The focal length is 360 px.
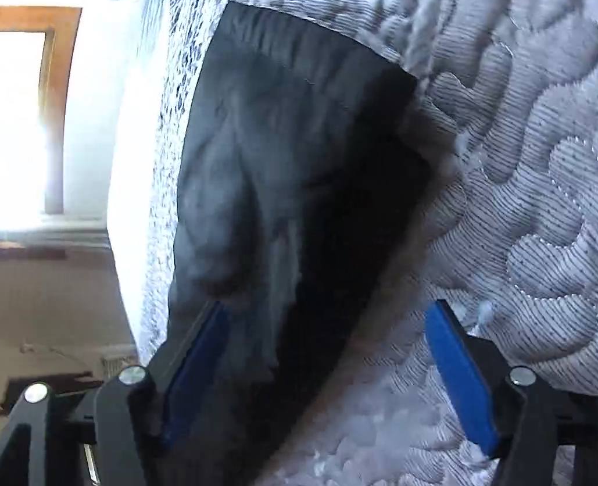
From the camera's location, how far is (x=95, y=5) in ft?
4.401

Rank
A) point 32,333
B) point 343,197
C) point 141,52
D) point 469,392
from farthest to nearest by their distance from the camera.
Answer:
point 32,333 → point 141,52 → point 343,197 → point 469,392

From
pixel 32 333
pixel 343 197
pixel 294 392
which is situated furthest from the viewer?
pixel 32 333

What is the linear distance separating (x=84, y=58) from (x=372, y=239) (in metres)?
2.056

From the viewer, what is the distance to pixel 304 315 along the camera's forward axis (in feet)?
0.574

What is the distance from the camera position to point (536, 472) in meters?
0.043

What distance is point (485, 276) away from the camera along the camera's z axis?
0.108 meters

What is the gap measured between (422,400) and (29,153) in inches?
93.46

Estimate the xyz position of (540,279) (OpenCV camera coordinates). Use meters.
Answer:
(0.073, 0.013, 0.091)

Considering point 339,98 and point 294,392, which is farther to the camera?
point 294,392

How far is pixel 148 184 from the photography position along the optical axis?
79.7 cm

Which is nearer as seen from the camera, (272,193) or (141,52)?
(272,193)

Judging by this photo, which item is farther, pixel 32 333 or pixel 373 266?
pixel 32 333

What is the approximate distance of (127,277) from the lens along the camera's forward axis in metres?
1.189

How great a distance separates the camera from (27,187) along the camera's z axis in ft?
5.840

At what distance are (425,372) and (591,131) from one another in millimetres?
110

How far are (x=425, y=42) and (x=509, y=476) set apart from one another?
14.0cm

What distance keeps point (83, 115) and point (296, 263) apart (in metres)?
2.086

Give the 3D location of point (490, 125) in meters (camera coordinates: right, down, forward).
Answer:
(0.063, -0.038, 0.101)

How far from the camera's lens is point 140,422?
6.6 cm

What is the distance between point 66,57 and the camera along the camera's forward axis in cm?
145.8

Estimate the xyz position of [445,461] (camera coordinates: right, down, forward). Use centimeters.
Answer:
(6.0, 9.5, 12.3)

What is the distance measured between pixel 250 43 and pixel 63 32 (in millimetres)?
1999
